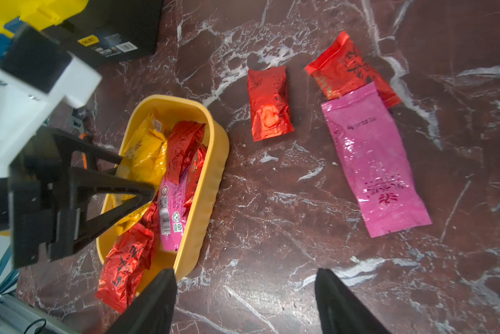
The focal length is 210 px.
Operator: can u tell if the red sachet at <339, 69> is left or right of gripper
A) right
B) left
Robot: A)
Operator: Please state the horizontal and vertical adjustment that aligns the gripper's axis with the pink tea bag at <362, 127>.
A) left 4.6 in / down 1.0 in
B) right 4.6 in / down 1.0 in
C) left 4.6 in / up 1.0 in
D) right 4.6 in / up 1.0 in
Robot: D)
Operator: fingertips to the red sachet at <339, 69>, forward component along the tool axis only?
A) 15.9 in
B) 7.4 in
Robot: B)
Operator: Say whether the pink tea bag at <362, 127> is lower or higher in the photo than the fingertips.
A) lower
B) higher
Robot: B)
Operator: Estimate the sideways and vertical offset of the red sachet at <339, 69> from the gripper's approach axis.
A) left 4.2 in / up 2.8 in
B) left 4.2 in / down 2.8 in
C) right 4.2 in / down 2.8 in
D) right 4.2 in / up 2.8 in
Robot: D)
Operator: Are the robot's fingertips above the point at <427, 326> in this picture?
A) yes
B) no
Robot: A)
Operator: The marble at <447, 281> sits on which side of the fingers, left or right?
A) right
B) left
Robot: A)
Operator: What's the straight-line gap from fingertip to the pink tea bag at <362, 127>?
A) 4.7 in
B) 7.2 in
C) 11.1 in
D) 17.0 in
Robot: B)
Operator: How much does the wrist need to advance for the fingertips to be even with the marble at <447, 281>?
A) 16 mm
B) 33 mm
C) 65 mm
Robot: C)
